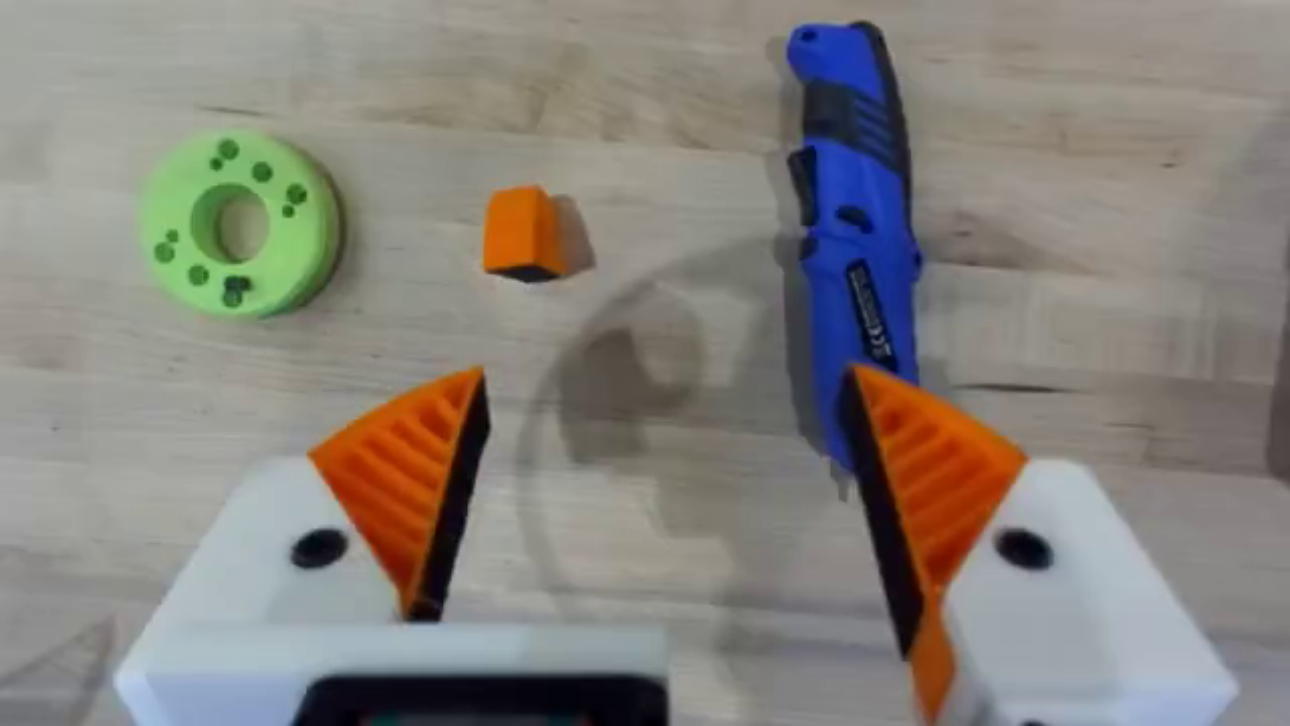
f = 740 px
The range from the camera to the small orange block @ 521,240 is 11 inches.
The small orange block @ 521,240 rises 3 inches from the table.
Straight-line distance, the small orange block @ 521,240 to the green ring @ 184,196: 7 inches.
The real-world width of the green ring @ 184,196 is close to 4 inches.
